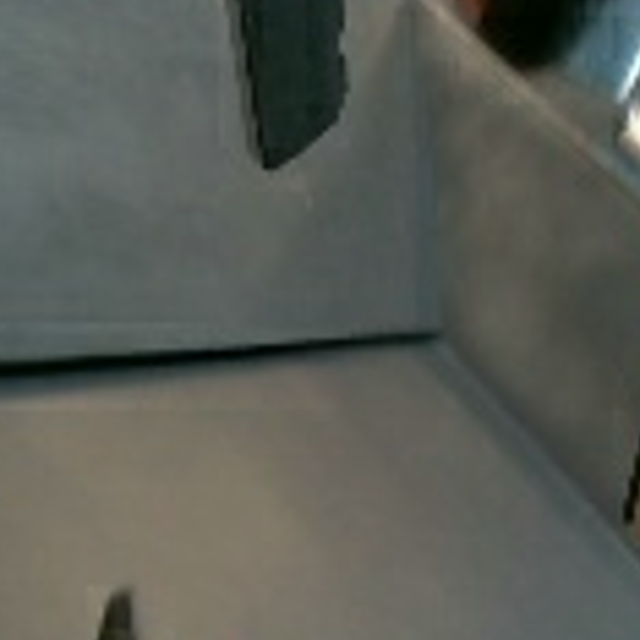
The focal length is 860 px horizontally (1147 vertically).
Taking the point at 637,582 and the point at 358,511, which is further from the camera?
the point at 637,582

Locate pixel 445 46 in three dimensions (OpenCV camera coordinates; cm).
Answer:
(9.9, -15.8, 67.8)

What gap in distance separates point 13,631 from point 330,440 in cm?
21.5

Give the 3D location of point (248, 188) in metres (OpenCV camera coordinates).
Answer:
(-0.040, -0.057, 0.525)

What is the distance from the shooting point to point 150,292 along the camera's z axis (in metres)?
0.460

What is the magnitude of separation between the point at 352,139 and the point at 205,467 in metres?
0.253

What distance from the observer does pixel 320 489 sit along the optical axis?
0.448 m

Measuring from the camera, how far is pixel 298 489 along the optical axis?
44.1 centimetres

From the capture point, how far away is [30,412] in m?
0.392

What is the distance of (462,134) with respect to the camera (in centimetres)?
66.3

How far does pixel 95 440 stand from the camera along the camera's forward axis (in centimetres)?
39.8

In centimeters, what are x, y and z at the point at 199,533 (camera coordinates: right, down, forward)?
(-5.3, 7.2, 38.4)

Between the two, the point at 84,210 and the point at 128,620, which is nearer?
the point at 128,620

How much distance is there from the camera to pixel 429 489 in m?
0.498

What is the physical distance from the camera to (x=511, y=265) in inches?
24.76

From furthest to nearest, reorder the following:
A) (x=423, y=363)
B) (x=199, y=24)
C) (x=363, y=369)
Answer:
(x=423, y=363) > (x=363, y=369) > (x=199, y=24)

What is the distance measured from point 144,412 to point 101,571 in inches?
3.67

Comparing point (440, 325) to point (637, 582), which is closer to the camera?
point (637, 582)

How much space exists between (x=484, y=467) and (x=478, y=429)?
4.1cm

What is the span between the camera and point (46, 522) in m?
0.350

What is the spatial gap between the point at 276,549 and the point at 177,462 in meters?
0.057

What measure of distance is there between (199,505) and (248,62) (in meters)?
0.261

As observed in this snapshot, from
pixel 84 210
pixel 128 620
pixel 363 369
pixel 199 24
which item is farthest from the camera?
pixel 363 369
